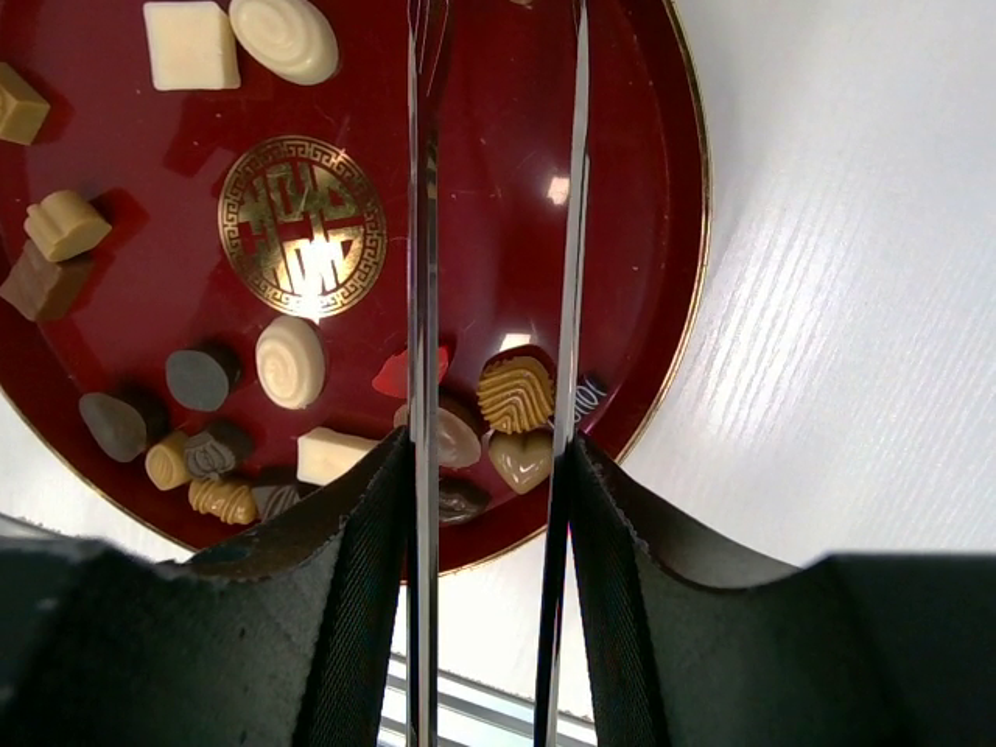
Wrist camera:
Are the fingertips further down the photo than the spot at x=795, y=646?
no

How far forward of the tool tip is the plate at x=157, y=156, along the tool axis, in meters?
0.135 m

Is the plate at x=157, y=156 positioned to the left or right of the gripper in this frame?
left

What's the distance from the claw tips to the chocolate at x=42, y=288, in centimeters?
21.6 cm

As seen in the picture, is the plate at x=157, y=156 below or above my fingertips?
above

